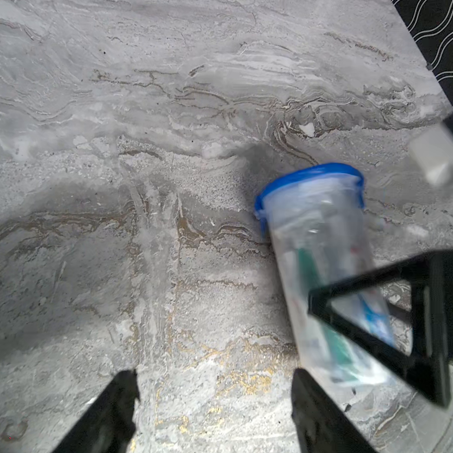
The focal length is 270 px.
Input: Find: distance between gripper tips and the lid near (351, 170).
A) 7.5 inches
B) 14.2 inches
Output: A)
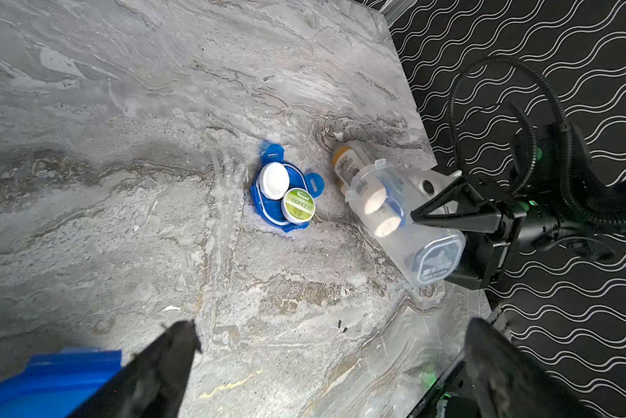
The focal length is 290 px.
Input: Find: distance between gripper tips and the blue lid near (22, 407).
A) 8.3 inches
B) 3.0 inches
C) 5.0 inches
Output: C)
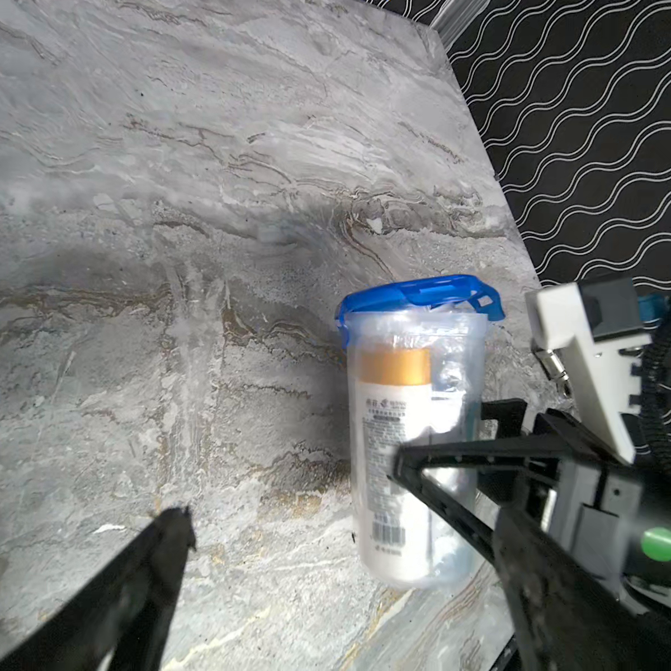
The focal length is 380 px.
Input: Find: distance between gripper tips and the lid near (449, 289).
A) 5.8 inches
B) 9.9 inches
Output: A)
